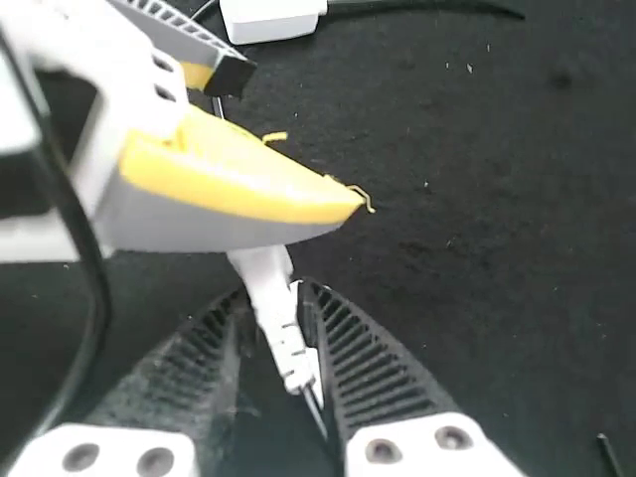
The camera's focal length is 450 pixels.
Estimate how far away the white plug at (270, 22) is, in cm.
24.0
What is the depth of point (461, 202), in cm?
23.6
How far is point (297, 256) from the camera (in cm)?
21.7
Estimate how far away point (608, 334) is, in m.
0.223
